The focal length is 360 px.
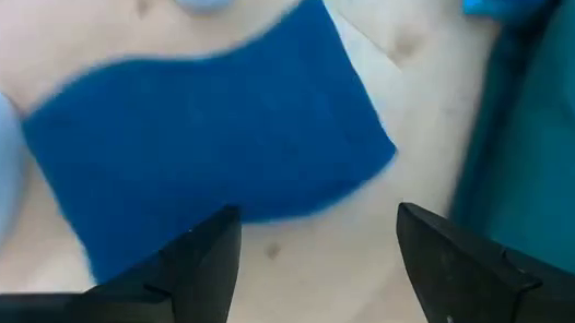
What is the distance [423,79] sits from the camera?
5.30 inches

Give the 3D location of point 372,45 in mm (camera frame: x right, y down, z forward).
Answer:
(32, -44, 134)

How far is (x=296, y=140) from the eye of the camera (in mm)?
121

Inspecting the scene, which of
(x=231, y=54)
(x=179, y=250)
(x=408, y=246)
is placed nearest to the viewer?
(x=179, y=250)

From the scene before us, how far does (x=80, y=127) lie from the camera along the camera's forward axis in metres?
0.11

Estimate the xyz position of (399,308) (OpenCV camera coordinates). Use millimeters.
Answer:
(41, 54, 130)

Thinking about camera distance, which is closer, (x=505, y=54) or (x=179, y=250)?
(x=179, y=250)

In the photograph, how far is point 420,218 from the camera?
0.305 ft

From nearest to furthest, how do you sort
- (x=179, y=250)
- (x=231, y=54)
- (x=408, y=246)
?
(x=179, y=250)
(x=408, y=246)
(x=231, y=54)

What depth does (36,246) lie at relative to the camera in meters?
0.12

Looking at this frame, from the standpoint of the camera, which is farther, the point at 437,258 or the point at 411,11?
the point at 411,11

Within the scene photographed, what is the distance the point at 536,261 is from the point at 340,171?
0.213ft

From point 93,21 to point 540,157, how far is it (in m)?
0.16

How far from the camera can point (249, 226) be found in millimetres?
127

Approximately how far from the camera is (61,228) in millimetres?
121

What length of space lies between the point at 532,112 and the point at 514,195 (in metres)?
0.03

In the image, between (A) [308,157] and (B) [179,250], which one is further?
(A) [308,157]

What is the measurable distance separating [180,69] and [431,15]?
0.318 ft

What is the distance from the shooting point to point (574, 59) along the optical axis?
113 mm

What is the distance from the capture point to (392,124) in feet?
0.44

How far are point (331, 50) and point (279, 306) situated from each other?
93 millimetres

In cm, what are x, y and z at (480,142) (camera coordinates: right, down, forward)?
(7.2, -0.7, 13.2)

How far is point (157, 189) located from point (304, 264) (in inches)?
2.26
